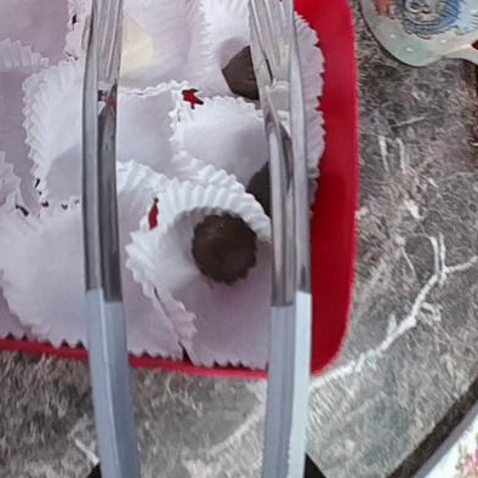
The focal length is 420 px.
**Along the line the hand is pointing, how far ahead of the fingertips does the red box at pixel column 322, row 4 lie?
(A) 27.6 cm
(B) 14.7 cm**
B

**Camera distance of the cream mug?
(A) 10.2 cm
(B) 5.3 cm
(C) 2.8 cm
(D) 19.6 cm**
D

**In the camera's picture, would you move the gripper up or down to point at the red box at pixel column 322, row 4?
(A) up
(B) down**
A

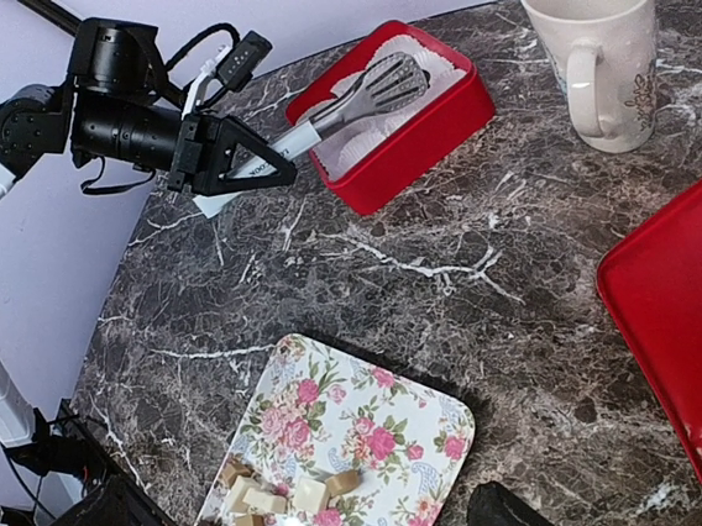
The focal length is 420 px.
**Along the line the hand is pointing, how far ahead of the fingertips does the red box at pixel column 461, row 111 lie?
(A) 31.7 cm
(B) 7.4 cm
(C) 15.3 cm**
A

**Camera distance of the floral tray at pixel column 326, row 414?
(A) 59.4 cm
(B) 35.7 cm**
B

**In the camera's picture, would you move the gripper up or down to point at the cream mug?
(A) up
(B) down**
A

